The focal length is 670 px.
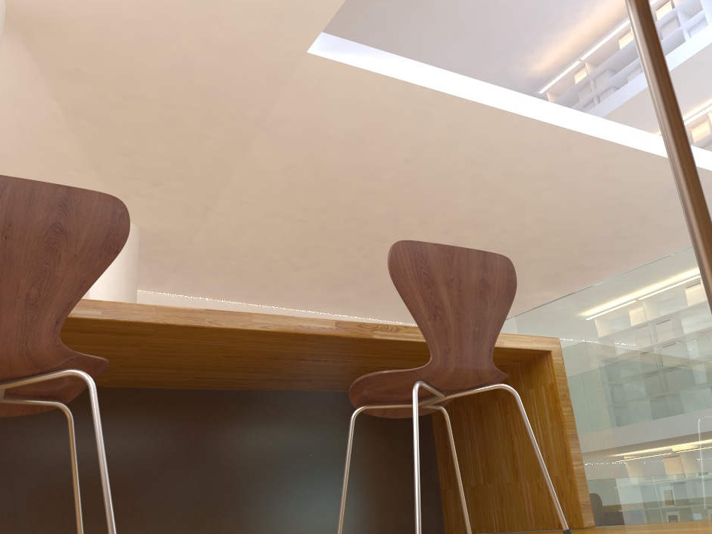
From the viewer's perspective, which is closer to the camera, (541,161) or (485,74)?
(541,161)

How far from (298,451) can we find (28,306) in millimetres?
1468

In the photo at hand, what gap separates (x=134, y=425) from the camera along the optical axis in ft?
7.22

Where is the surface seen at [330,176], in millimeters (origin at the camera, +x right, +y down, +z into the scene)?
(-235, -826, 6064)

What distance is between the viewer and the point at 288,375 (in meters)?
2.25

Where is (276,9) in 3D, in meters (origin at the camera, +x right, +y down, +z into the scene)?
(-0.51, -1.63, 4.23)

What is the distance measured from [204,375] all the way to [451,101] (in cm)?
359

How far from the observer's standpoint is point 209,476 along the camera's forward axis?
2253 millimetres

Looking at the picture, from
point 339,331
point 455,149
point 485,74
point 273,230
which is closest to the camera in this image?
point 339,331

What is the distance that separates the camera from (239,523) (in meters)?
2.25

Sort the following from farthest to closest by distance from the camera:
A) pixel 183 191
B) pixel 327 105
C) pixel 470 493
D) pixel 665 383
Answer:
pixel 183 191, pixel 327 105, pixel 470 493, pixel 665 383

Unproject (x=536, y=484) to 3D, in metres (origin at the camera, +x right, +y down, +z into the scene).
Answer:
(0.60, 0.73, 2.22)

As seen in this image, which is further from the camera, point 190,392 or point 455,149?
point 455,149

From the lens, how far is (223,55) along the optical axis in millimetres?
4548

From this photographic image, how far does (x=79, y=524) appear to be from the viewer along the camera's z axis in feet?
4.42

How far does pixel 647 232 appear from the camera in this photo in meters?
7.24

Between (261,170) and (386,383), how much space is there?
4571mm

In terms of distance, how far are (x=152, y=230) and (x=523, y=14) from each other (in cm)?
660

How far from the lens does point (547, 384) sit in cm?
222

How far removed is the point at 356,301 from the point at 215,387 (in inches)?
259

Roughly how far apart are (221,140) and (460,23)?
590 cm

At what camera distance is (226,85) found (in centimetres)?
483

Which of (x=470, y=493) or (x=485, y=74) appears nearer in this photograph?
(x=470, y=493)
